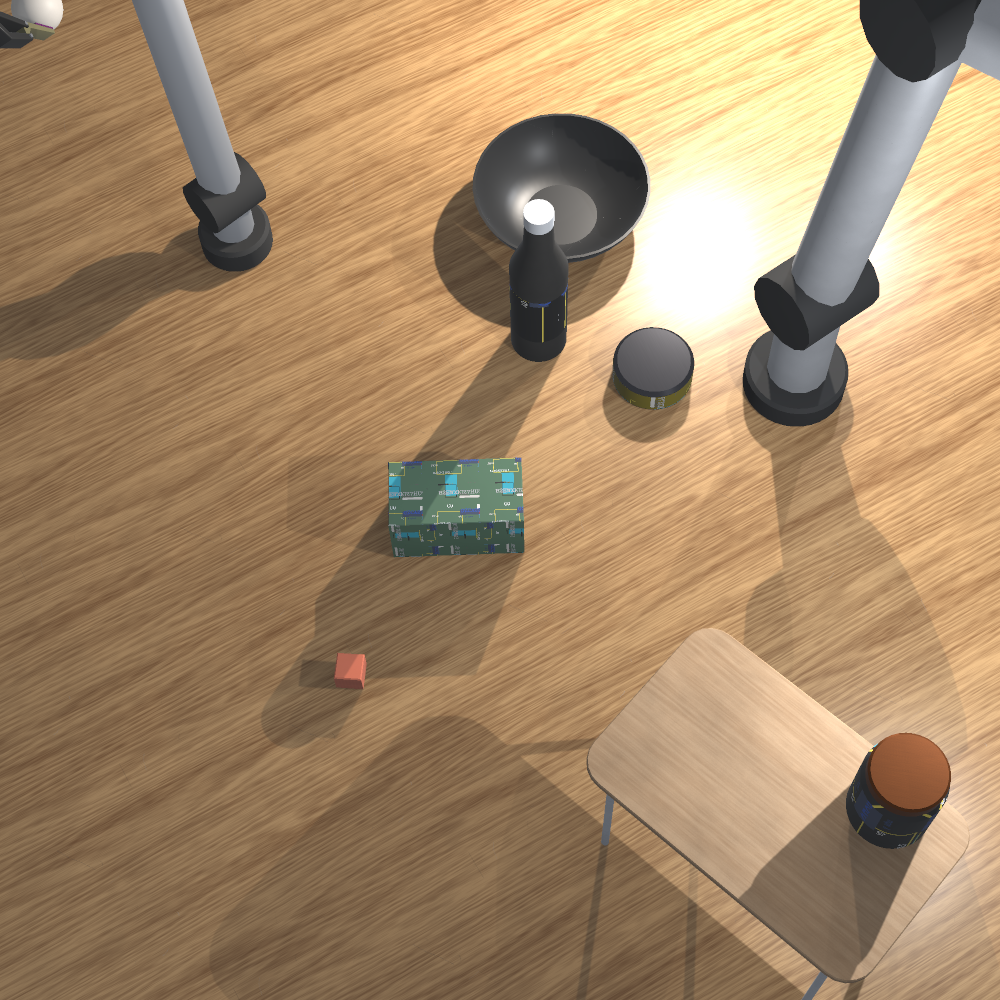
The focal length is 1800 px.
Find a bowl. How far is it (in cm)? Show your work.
Location: (565, 175)
Edges: (476, 165), (647, 205)
Span in the image = √((647 - 476)² + (205 - 165)²) = 176 px
True span ≈ 19.3 cm
Distance from the camera = focal length · true span / span in the image = 1800 · 19.3 / 176 = 197.4 cm
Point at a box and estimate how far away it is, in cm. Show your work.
Location: (456, 507)
Edges: (388, 509), (522, 505)
Span in the image = √((522 - 388)² + (509 - 505)²) = 134 px
True span ≈ 13.2 cm
Distance from the camera = focal length · true span / span in the image = 1800 · 13.2 / 134 = 177.3 cm
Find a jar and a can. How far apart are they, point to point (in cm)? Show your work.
Jar: at (898, 790), depth ≈ 138.5 cm
Can: at (653, 368), depth ≈ 188.1 cm
Offset in the image plane ≈ 38.9 cm
Depth offset = 188.1 - 138.5 = 49.6 cm
Straight-line distance = √(offset in the image plane² + depth offset²) = √(38.9² + 49.6²) = 63.0 cm
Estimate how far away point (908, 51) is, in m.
1.32
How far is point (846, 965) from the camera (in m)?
1.43
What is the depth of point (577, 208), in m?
2.01
